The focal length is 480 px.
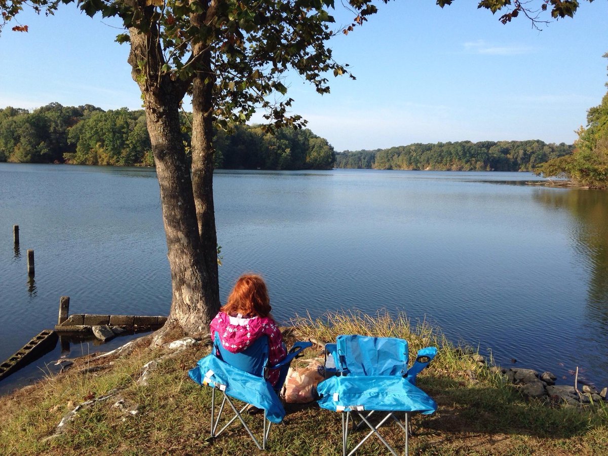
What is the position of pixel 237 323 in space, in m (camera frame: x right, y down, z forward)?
(-0.46, 0.66, 3.34)

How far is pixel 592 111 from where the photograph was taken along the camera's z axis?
55.4m

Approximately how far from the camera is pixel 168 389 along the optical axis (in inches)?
162

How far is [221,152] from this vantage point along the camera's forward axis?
261ft

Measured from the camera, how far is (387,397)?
10.1 feet

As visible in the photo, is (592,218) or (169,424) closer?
(169,424)

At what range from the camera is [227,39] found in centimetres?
554

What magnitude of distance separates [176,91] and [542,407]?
4.92m

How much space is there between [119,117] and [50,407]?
78.0 m

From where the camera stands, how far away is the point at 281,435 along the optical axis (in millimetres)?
3373

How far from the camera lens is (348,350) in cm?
358

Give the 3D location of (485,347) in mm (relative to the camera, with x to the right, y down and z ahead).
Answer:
(3248, 2143, 8633)

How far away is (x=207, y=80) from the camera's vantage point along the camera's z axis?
5.93 m

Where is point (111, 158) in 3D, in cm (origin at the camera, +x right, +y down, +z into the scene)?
(-3073, -1102, 7694)

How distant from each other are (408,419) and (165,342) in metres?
3.63

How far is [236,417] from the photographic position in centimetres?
330

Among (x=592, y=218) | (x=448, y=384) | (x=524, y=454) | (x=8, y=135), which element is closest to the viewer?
(x=524, y=454)

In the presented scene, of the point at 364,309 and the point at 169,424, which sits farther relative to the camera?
the point at 364,309

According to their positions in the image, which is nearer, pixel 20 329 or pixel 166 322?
pixel 166 322

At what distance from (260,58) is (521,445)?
5543 mm

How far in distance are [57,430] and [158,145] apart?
3213mm

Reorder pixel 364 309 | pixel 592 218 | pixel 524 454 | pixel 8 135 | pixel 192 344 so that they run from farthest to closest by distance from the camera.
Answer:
pixel 8 135 > pixel 592 218 > pixel 364 309 > pixel 192 344 > pixel 524 454

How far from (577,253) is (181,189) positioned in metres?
16.0
